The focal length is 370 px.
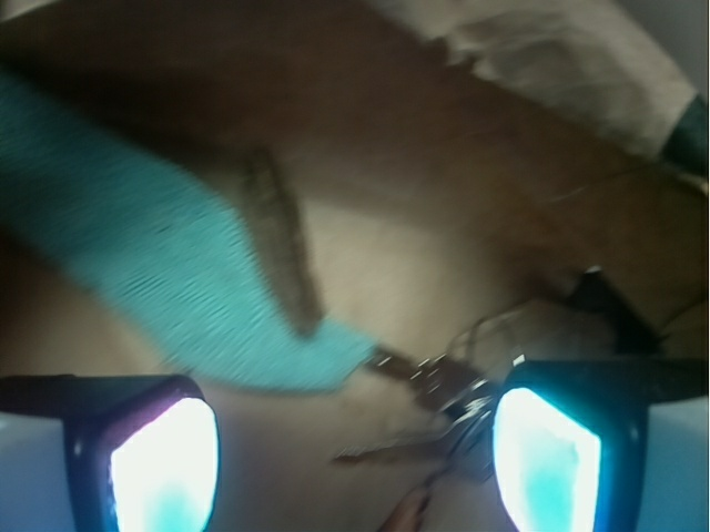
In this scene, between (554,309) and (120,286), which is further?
(554,309)

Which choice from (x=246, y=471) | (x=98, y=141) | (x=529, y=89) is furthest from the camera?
(x=246, y=471)

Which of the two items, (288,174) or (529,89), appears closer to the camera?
(529,89)

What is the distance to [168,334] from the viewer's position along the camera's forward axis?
12.4cm

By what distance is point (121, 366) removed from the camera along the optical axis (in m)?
0.126

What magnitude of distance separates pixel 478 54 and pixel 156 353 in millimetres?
131

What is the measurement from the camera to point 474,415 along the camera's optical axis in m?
0.147

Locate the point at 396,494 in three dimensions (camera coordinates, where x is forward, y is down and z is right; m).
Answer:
(0.138, 0.087, 0.023)

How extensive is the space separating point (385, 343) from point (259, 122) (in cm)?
9.6

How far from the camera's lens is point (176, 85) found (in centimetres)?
11.0

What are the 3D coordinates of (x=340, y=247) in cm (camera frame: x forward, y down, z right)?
(15.2, -1.0, 0.1)

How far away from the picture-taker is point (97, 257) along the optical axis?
12.0 cm

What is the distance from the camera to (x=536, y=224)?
0.154 metres

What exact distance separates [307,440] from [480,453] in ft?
0.232

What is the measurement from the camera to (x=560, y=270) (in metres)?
0.160

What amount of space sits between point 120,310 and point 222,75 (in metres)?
0.086

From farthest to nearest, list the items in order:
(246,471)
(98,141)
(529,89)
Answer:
(246,471) → (98,141) → (529,89)

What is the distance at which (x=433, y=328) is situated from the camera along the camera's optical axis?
0.153 metres

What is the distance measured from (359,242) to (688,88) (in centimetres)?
11.3

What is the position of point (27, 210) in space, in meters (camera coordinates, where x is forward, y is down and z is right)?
(0.105, -0.019, -0.096)

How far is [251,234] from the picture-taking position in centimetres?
13.0

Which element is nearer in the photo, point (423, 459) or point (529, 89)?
point (529, 89)

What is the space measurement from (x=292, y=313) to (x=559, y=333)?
0.119 meters
